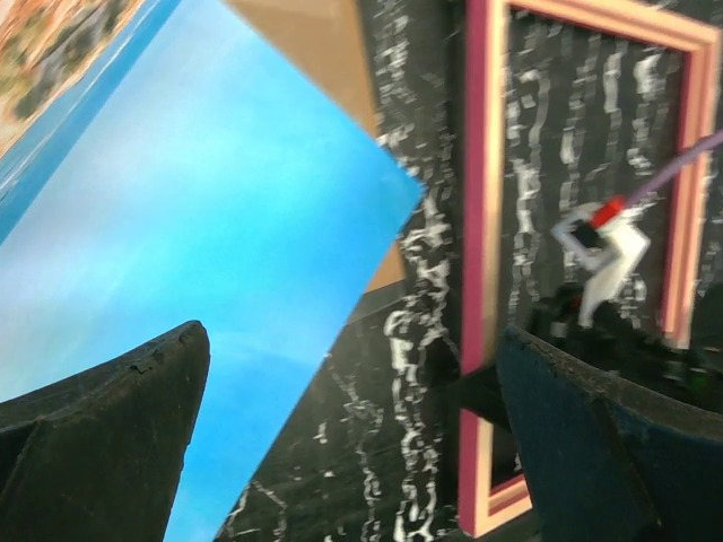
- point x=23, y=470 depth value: 67 mm
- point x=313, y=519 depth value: 364 mm
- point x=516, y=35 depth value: 391 mm
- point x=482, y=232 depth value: 374 mm
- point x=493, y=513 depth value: 404 mm
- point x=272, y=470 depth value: 341 mm
